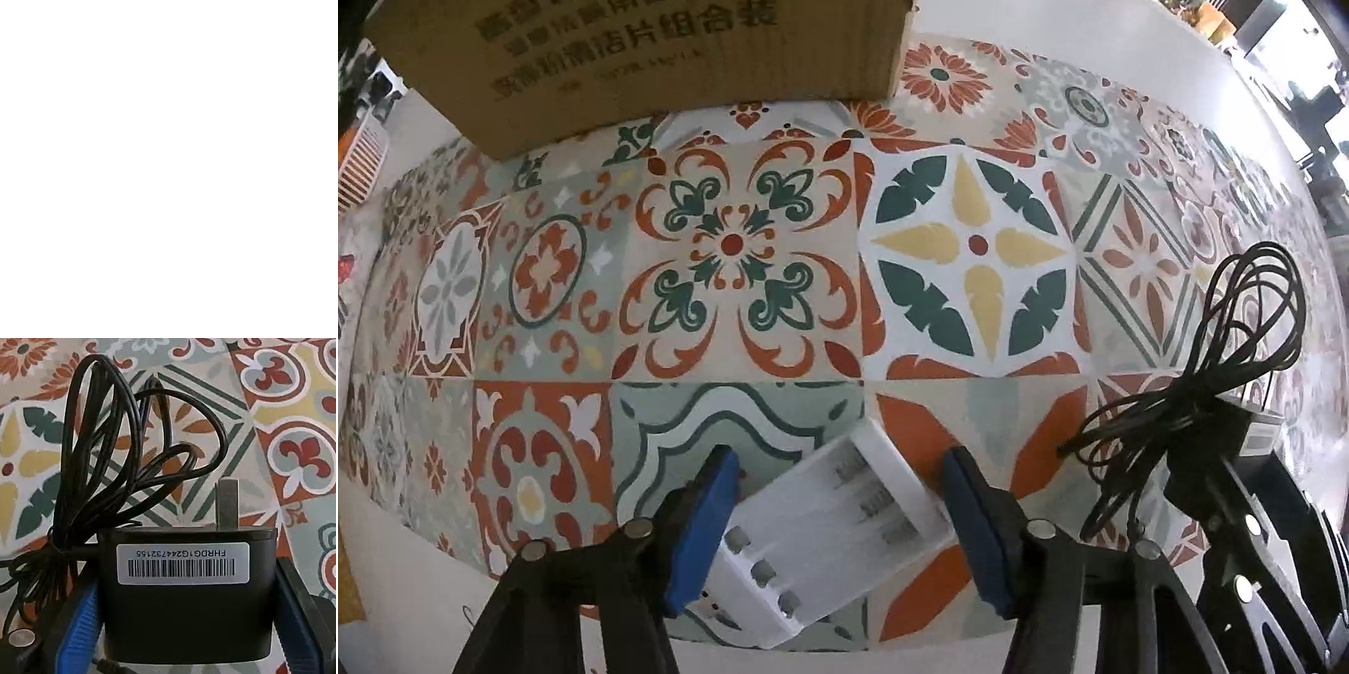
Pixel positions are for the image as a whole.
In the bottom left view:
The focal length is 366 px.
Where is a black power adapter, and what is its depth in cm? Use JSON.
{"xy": [188, 593], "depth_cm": 9.8}
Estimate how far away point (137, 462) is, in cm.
11.5
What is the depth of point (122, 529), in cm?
10.2
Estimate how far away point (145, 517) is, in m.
0.167
